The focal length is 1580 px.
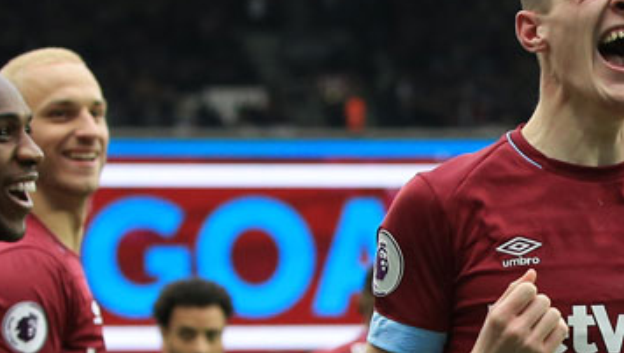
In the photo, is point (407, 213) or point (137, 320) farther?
point (137, 320)

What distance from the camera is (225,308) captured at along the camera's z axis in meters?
7.25

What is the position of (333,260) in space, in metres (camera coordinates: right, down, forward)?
(0.19, 0.74, 13.94)

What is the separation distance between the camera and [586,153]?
347cm

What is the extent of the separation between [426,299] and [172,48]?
2846cm

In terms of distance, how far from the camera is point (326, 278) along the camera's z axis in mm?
13913

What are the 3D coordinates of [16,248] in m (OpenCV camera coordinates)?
(-0.86, 0.21, 4.65)

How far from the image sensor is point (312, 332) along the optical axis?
1391 cm

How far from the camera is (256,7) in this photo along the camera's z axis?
107 feet

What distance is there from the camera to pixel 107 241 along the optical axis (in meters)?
13.6

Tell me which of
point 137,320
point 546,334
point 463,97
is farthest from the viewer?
point 463,97

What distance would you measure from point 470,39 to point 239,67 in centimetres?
501

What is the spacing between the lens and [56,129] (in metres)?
5.01

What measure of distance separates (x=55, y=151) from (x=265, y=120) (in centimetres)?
2364

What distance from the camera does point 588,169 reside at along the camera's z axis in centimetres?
344

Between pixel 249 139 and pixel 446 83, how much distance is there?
56.6 ft

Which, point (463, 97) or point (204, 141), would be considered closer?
point (204, 141)

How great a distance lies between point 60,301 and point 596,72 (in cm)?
190

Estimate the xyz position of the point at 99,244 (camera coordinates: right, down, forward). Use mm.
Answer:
(-1823, 587, 13646)

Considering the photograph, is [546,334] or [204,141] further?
[204,141]

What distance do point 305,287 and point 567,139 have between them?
1048cm

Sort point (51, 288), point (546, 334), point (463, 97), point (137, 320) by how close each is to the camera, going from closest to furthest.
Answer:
1. point (546, 334)
2. point (51, 288)
3. point (137, 320)
4. point (463, 97)

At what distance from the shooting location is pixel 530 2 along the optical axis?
11.8 ft
